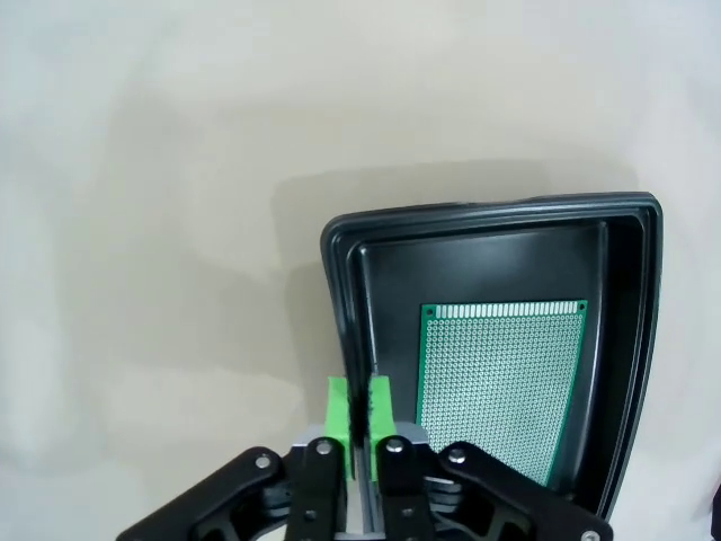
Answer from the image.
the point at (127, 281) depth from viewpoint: 16.0 centimetres
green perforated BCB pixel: (503, 379)
